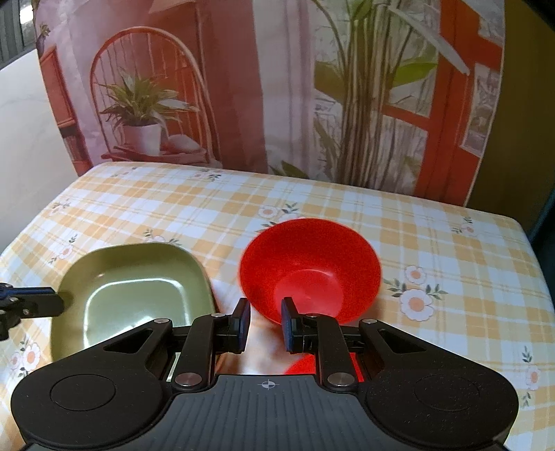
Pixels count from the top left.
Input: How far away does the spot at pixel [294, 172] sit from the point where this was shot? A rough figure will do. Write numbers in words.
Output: Fifty centimetres
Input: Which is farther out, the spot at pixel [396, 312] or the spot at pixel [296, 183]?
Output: The spot at pixel [296, 183]
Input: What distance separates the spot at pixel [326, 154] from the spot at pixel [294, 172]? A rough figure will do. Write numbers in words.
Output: Eight centimetres
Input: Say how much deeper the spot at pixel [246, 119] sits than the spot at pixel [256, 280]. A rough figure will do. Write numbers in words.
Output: Twenty-two centimetres
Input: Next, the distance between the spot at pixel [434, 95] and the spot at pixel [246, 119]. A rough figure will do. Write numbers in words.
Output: Thirty-four centimetres
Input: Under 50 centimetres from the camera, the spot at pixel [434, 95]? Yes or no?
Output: Yes
